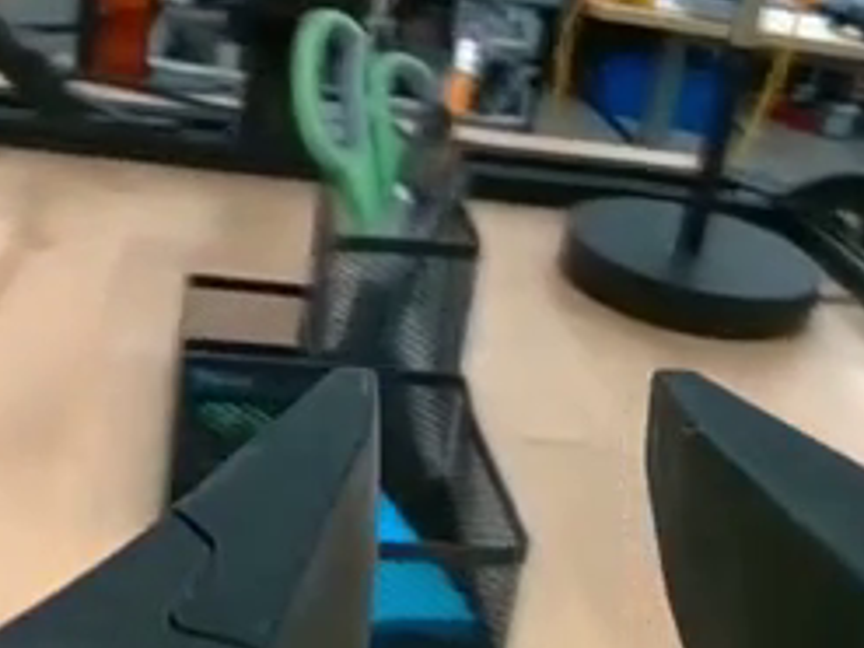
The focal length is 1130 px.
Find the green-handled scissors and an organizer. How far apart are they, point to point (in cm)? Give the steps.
Green-handled scissors: pixel (351, 131), depth ≈ 46.4 cm
Organizer: pixel (390, 281), depth ≈ 39.9 cm
Offset in the image plane ≈ 6.0 cm
Depth offset = 46.4 − 39.9 = 6.5 cm
Total distance = √(offset in the image plane² + depth offset²) = √(6.0² + 6.5²) = 8.8 cm
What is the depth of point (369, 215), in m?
0.437
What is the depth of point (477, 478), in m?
0.372
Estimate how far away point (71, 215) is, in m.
0.633
